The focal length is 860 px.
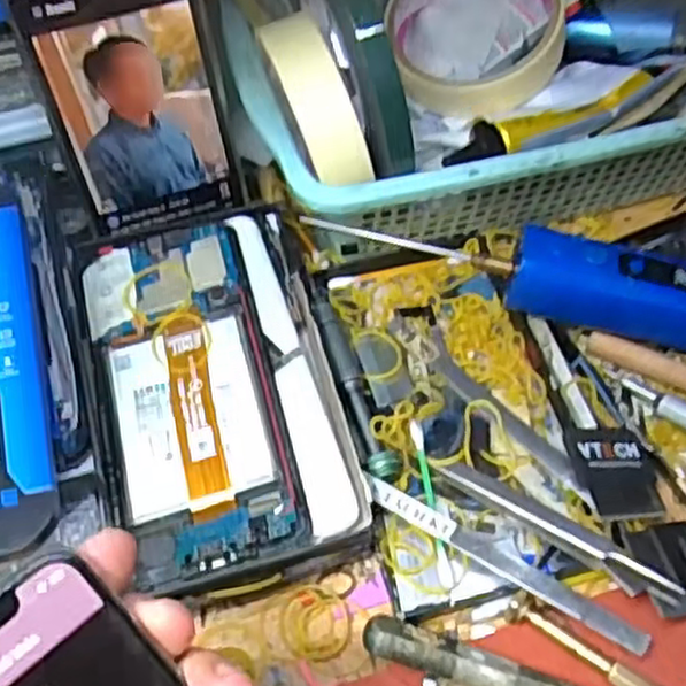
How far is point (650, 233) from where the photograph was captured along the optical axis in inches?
17.18

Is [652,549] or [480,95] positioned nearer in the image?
[652,549]

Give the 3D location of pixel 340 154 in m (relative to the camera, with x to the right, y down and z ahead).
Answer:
(-0.001, -0.080, 0.363)

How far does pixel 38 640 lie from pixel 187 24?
0.841 feet

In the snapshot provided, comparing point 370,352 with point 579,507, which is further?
point 370,352

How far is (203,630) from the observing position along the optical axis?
33.6cm

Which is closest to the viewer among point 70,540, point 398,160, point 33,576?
point 33,576

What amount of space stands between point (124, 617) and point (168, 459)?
127 millimetres

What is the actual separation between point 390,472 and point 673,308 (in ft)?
0.477

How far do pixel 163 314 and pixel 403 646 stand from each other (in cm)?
17.1

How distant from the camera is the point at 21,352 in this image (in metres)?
0.312

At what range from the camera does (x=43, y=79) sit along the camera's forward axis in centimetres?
35.7

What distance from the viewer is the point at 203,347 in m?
0.364

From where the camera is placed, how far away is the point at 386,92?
1.112ft

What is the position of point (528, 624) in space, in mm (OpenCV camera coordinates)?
(71, 108, 326)

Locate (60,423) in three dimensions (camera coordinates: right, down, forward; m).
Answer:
(-0.110, 0.031, 0.337)

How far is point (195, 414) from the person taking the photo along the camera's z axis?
13.72 inches

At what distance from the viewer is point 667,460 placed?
0.359 meters

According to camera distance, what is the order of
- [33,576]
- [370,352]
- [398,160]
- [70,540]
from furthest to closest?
[370,352] > [398,160] > [70,540] > [33,576]

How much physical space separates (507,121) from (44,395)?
23.3 cm

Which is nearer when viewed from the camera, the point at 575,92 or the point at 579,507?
the point at 579,507

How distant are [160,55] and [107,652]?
25.1 centimetres

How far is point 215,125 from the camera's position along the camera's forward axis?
39.7cm
